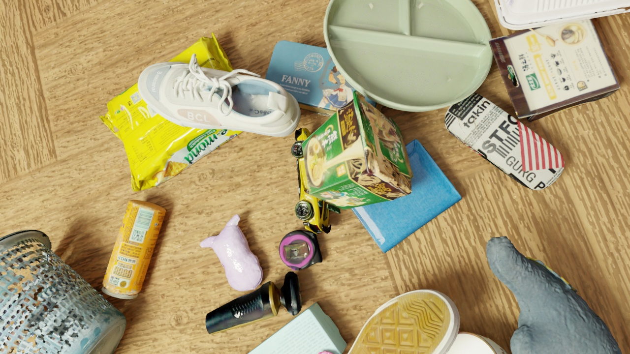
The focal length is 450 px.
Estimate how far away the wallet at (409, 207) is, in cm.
62.3
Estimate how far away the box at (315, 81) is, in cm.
65.5
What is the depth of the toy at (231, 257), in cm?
67.2
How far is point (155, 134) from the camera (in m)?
0.67
